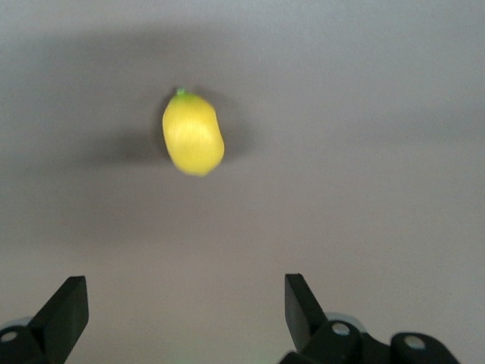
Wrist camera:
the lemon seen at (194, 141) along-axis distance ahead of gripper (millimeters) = 180
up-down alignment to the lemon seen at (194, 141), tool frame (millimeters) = up by 54
